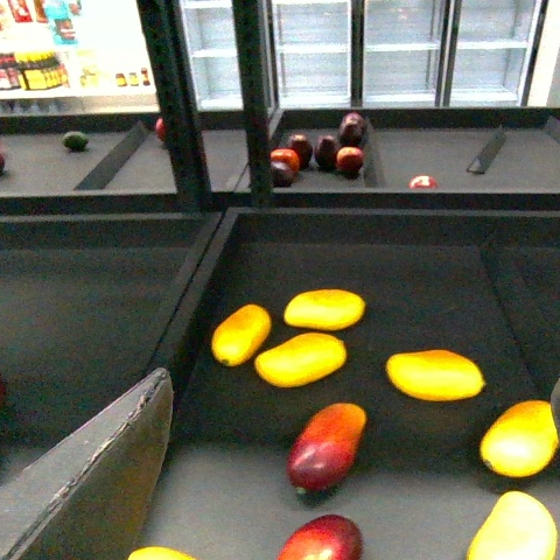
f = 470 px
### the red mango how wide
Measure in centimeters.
6.5 centimetres

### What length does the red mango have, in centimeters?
11.7 centimetres

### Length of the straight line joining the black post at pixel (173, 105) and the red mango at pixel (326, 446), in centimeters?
64.9 centimetres

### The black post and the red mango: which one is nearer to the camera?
the red mango

